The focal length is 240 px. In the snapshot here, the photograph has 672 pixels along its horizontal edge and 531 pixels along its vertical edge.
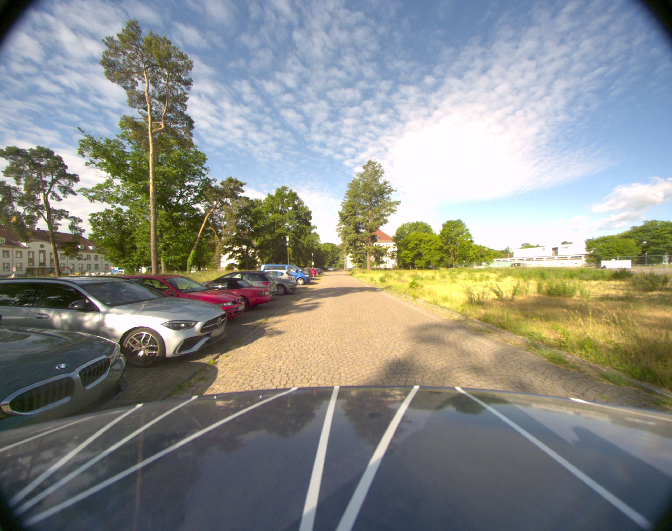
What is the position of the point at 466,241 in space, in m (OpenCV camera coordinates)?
(26.88, -5.50, 48.95)

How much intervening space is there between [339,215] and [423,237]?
78.2 ft

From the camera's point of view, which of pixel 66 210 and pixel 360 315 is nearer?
pixel 360 315

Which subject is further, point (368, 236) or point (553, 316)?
point (368, 236)

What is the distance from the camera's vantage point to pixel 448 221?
171 ft

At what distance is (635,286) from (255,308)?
677 inches

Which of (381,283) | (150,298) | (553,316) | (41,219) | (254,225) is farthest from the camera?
(254,225)

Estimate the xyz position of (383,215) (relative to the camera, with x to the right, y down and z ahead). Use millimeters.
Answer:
(11651, -13434, 59827)

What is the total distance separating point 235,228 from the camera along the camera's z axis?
47.1 meters

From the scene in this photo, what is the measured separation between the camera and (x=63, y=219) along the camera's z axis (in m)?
40.4

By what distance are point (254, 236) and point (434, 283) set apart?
56.4m

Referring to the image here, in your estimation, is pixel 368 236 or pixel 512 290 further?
pixel 368 236

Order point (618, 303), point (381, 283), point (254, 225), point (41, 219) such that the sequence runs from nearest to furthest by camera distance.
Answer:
point (618, 303)
point (381, 283)
point (41, 219)
point (254, 225)

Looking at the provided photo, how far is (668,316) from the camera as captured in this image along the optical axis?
6.20 meters

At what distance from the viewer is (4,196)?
113 ft

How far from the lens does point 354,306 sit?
9683 mm

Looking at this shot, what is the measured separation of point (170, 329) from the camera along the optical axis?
390 cm

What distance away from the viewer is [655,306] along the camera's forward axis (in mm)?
7538

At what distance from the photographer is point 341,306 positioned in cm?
1008

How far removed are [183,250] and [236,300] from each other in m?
44.3

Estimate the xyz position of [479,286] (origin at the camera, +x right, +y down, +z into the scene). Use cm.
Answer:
(984, 124, 1635)

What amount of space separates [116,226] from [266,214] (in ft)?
119

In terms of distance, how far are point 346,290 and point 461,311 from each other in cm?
945
